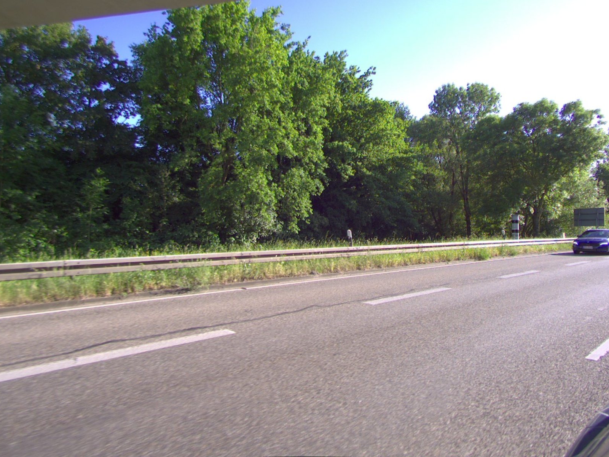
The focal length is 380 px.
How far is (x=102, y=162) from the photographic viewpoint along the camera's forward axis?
22.6 metres

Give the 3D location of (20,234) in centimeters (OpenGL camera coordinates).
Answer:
(-1256, -23, -1682)

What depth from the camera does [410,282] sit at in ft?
32.2

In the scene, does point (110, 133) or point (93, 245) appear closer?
point (93, 245)

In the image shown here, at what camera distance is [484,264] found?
14346 mm

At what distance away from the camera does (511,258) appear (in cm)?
1702

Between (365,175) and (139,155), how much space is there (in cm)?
1652

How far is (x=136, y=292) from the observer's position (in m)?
7.97

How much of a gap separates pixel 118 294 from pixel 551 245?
81.2 feet

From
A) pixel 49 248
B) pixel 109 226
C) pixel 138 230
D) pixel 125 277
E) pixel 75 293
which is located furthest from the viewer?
pixel 138 230

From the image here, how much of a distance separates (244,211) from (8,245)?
32.3 feet

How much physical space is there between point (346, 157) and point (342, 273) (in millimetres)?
14180

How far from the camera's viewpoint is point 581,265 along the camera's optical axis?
46.0 ft

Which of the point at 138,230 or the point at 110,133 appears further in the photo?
the point at 110,133

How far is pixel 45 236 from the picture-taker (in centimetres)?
1713

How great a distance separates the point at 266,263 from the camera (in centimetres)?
1051

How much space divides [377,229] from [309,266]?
1015 inches

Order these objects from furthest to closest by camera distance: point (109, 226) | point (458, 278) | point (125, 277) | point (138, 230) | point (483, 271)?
point (138, 230) → point (109, 226) → point (483, 271) → point (458, 278) → point (125, 277)

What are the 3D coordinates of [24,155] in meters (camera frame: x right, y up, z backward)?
(-12.61, 3.15, -17.08)

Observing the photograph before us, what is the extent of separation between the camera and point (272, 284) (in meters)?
9.53

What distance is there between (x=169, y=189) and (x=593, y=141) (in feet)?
99.1

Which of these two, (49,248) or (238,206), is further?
(238,206)

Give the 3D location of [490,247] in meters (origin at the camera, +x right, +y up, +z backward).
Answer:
(8.77, -0.88, -17.79)
